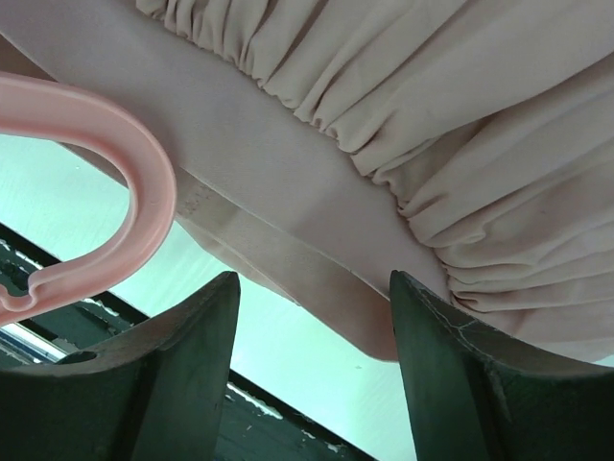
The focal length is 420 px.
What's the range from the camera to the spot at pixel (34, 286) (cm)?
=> 14.3cm, roughly.
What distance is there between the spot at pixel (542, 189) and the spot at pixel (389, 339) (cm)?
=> Approximately 9.2cm.
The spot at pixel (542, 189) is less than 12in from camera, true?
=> yes
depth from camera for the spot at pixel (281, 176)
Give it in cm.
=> Approximately 15.8cm.
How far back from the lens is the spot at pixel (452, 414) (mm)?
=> Estimated at 81mm.
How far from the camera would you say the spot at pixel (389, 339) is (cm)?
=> Its depth is about 18.4cm.
